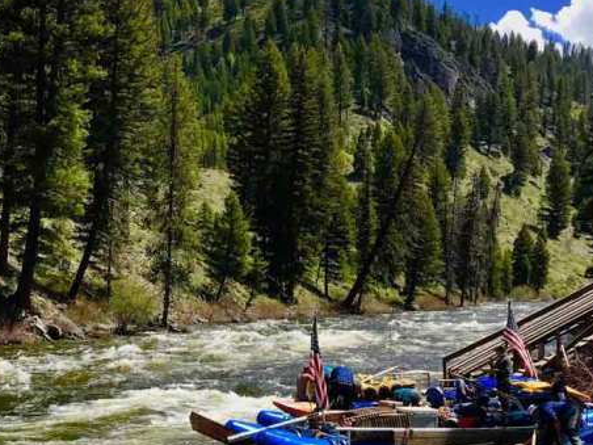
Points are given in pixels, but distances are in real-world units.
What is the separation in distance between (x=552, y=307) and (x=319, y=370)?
11.0 meters

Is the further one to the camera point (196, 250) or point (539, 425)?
point (196, 250)

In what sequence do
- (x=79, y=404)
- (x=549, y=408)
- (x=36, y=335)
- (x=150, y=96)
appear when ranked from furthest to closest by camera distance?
(x=150, y=96) → (x=36, y=335) → (x=79, y=404) → (x=549, y=408)

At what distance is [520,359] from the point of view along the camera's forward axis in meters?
22.6

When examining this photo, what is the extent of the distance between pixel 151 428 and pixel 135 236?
29.6m

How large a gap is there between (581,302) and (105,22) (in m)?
23.5

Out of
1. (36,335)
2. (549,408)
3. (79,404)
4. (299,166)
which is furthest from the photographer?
(299,166)

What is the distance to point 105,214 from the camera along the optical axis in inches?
1426

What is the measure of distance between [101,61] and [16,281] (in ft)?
37.3

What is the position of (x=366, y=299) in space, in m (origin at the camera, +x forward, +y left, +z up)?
(65.96, -5.40, -6.25)

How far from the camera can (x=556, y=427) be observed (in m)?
16.2

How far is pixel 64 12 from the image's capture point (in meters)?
30.8

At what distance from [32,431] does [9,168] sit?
16.1 meters

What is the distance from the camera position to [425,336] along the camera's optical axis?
140ft

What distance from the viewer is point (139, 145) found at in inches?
1473

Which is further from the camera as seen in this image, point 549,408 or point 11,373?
point 11,373

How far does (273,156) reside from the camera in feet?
198

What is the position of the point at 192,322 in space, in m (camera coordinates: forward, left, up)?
(40.64, 5.44, -5.14)

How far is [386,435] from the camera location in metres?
16.9

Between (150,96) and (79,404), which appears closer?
(79,404)

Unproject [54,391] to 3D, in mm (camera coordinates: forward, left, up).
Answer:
(20641, 6507, -4558)

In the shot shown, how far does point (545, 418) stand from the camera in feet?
53.7

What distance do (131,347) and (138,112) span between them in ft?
41.4
